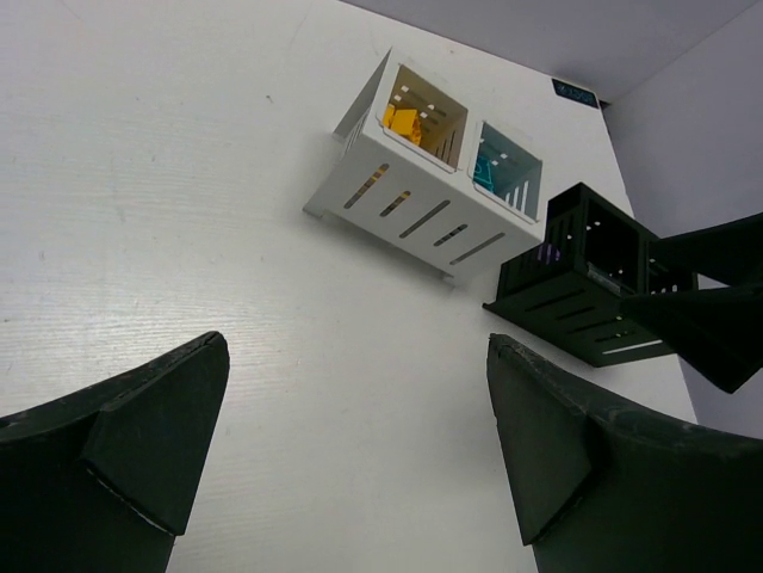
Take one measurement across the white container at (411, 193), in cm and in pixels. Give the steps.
Actual size ≈ 14.6 cm
Opposite edges: (399, 247), (483, 114)
Apparent size = √((483 - 399)² + (247 - 114)²) = 157 px
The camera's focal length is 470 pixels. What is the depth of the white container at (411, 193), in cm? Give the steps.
Depth = focal length · actual size / apparent size = 470 · 14.6 / 157 = 43.7 cm
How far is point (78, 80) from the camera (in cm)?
39.4
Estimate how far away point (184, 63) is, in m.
0.446
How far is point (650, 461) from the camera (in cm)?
6.2
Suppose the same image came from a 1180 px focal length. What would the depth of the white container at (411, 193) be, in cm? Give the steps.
Depth = focal length · actual size / apparent size = 1180 · 14.6 / 157 = 109.7 cm
